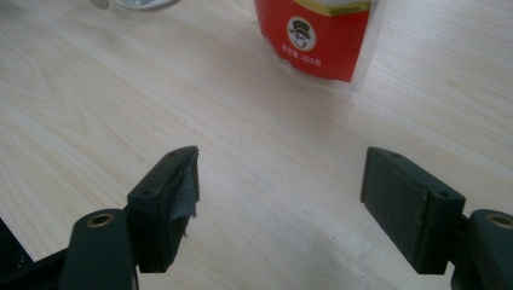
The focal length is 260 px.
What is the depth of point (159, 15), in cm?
24.9
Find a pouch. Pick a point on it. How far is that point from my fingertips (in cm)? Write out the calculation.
Where the fingertips would meet: pixel (276, 165), depth ≈ 11.2 cm
Pouch: pixel (321, 36), depth ≈ 16.2 cm
Forward = object depth - fingertip depth = 16.2 - 11.2 = 5.0 cm
Right of the fingertips ≈ 3.2 cm
Down from the fingertips ≈ -7.6 cm
Distance = √(forward² + right² + down²) = √(5.0² + 3.2² + (-7.6)²) = 9.6 cm
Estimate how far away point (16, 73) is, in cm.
21.5
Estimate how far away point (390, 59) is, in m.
0.207
